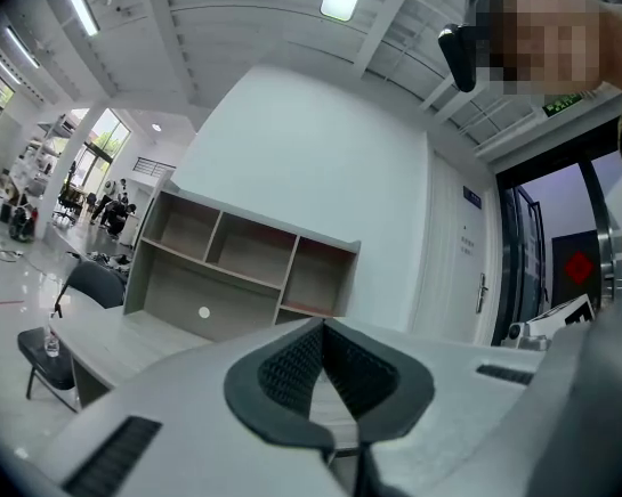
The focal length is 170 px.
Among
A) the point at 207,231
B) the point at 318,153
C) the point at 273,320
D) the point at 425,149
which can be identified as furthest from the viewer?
the point at 425,149

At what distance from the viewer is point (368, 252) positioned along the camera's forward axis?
837mm

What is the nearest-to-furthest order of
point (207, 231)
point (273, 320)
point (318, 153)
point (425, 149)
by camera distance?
point (273, 320)
point (207, 231)
point (318, 153)
point (425, 149)

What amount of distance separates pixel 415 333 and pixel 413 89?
6.464ft

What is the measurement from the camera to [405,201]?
35.92 inches

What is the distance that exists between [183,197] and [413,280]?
1.190 m

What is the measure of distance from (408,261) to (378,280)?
0.735 ft

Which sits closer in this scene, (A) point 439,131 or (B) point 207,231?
(B) point 207,231

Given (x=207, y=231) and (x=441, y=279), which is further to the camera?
(x=441, y=279)

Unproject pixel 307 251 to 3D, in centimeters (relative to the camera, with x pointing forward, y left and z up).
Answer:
(77.9, 1.6, -1.3)

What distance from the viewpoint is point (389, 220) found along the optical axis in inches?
34.58

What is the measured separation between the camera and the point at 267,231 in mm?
740

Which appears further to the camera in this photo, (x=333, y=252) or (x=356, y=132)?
(x=356, y=132)

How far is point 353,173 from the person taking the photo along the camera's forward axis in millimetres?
863

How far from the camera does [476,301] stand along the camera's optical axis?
100.7 cm

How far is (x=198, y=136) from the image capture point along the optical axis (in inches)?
28.66

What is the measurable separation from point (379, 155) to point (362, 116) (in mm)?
319

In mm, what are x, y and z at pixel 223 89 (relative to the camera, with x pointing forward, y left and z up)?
(1535, 1151, 1974)

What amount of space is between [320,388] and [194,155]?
3.888 feet

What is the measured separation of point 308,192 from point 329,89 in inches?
33.00

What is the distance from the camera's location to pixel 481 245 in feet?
3.498

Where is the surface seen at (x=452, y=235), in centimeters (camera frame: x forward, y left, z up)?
(99.0, -99.8, 8.0)

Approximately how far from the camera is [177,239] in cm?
68.4
